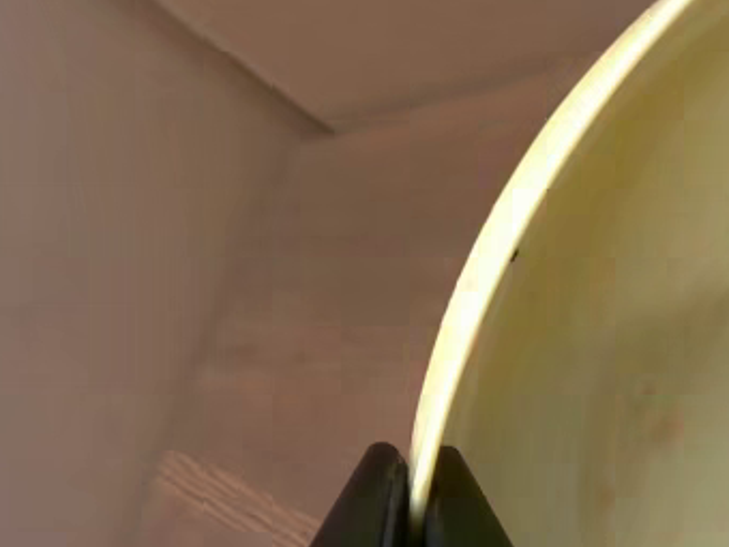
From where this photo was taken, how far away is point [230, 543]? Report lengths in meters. 0.590
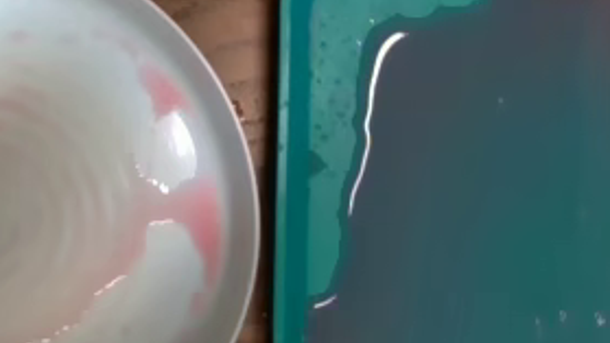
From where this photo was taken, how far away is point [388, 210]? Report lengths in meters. 0.270
